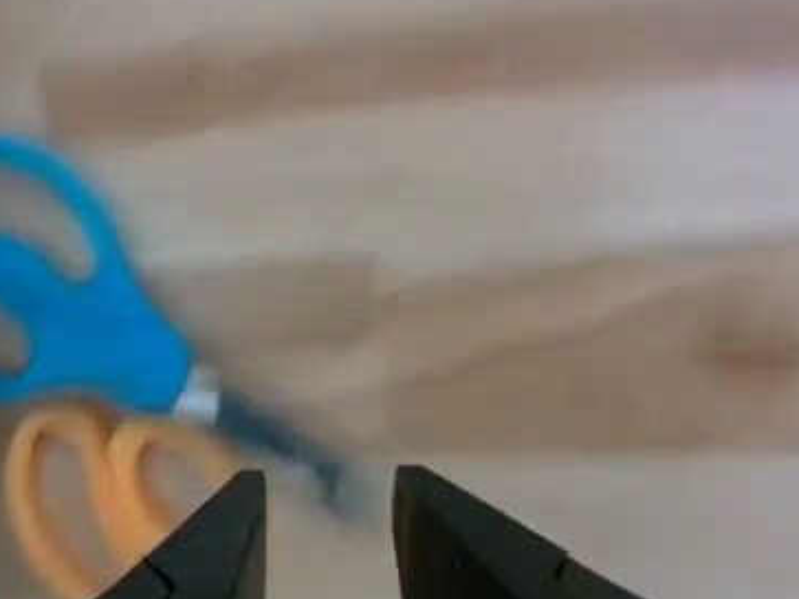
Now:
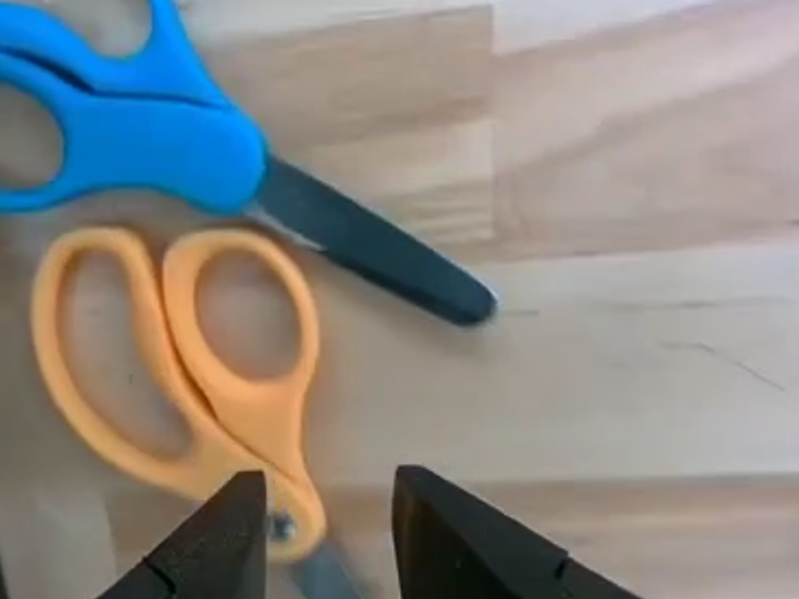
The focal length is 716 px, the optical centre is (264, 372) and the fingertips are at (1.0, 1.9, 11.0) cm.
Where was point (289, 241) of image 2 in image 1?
[210, 434]
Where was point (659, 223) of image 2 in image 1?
[518, 435]
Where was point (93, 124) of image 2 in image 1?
[56, 331]
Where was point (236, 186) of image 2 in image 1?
[167, 387]
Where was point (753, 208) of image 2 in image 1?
[597, 427]
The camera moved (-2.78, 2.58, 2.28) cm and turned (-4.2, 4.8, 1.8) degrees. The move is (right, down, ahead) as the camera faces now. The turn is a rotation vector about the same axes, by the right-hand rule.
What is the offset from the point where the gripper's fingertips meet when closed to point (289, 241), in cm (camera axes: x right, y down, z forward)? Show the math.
Same point in image 1: (210, 434)
Lens distortion: small
Corrected for the turn = (210, 434) rotated by (4.2, -4.8, -1.8) degrees = (151, 384)
Disparity in y = 384 - 241 = 143 px
Pixels from centre = 384 - 372 = 12 px
Depth = (focal length * move down - pixels from centre * move ahead) / disparity = (716 * 2.58 - 12 * 2.28) / 143 = (1847.28 - 27.36) / 143 = 1819.92 / 143 = 12.7 cm
Right of the camera = (x - centre x) * depth / focal length = (289 - 264) * 12.7 / 716 = 0.4 cm
Down from the camera = (y - centre y) * depth / focal length = (241 - 372) * 12.7 / 716 = -2.3 cm
Offset = (right, down, depth) - fingertips = (0.4, -2.3, 12.7) - (1.0, 1.9, 11.0) = (-0.6, -4.2, 1.7) cm
Between the fingers? no
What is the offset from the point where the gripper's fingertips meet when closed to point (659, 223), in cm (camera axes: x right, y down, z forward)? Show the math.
Same point in image 1: (518, 435)
Lens distortion: small
Corrected for the turn = (518, 435) rotated by (4.2, -4.8, -1.8) degrees = (453, 375)
Disparity in x = 453 - 659 = -206 px
Pixels from centre = 453 - 264 = 189 px
Depth = (focal length * move right - pixels from centre * move ahead) / disparity = (716 * (-2.78) - 189 * 2.28) / (-206) = (-1990.48 - 430.92) / (-206) = -2421.4 / (-206) = 11.8 cm
Right of the camera = (x - centre x) * depth / focal length = (659 - 264) * 11.8 / 716 = 6.5 cm
Down from the camera = (y - centre y) * depth / focal length = (223 - 372) * 11.8 / 716 = -2.5 cm
Offset = (right, down, depth) - fingertips = (6.5, -2.5, 11.8) - (1.0, 1.9, 11.0) = (5.5, -4.4, 0.8) cm
Between the fingers? no
